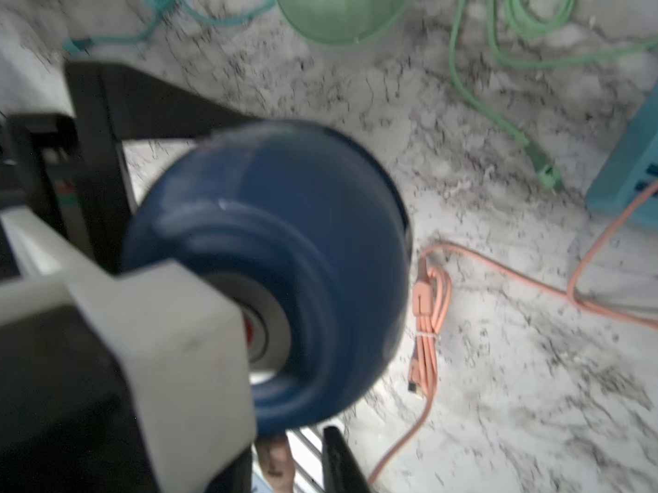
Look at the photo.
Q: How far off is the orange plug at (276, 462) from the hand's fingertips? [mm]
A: Around 6 millimeters.
